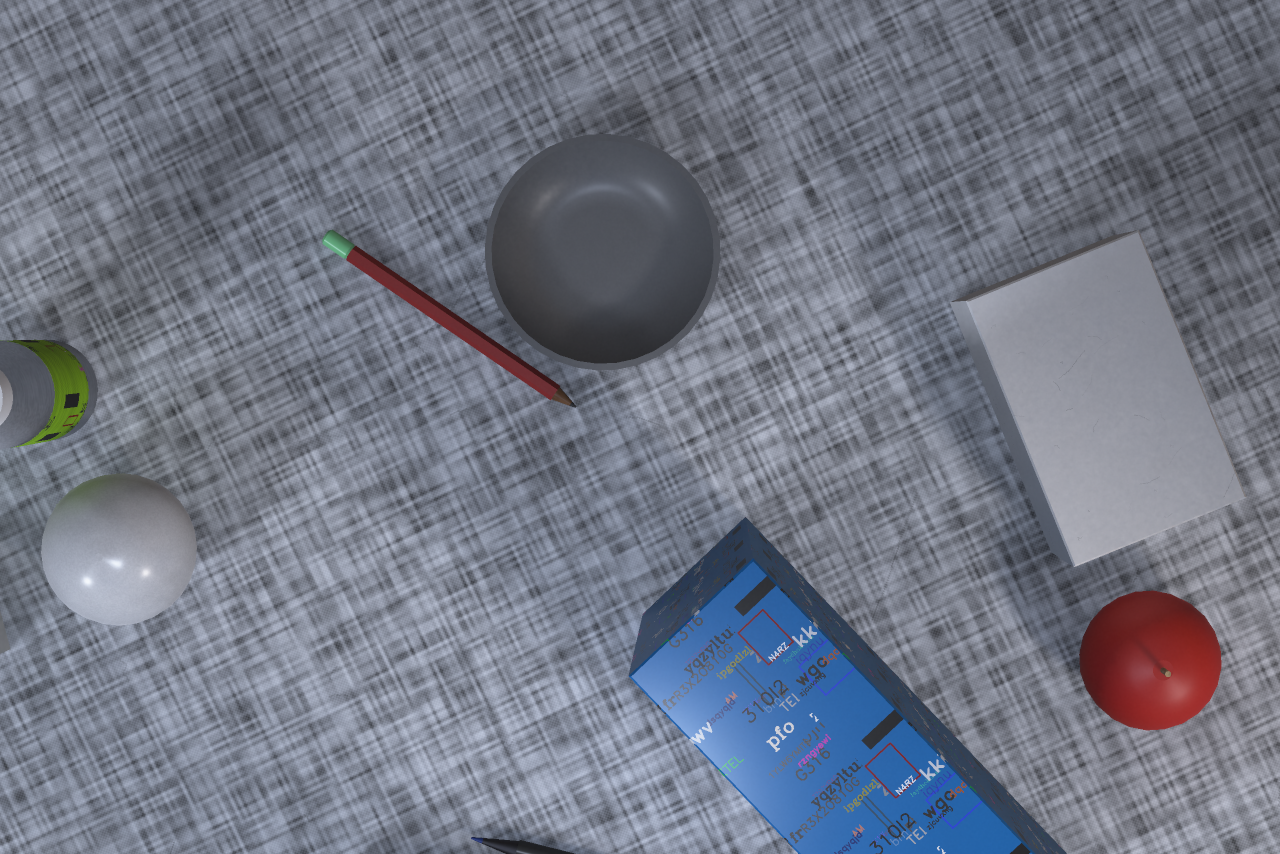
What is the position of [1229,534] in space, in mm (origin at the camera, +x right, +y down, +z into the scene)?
(264, 48, 986)

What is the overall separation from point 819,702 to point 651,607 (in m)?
0.18

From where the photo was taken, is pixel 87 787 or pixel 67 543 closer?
pixel 67 543

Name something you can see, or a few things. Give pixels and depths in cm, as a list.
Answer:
- ball (119, 549): 93.6 cm
- box (1098, 399): 92.3 cm

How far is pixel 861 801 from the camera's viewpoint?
0.82 meters

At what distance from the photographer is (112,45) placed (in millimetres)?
992

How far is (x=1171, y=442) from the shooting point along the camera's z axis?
92.3 cm

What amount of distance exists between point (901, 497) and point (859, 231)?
0.397ft

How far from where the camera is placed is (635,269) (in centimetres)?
98.5

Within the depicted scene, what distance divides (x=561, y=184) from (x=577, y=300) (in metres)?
0.05

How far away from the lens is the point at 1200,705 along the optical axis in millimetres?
946

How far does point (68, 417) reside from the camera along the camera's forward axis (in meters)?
0.96

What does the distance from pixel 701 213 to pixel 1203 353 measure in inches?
9.18

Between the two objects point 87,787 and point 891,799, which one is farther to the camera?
point 87,787

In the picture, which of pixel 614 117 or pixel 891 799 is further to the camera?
pixel 614 117

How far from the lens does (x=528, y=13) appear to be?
985 millimetres

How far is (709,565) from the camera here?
93.3cm

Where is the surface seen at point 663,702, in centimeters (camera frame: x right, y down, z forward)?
(0.9, 10.3, 81.9)
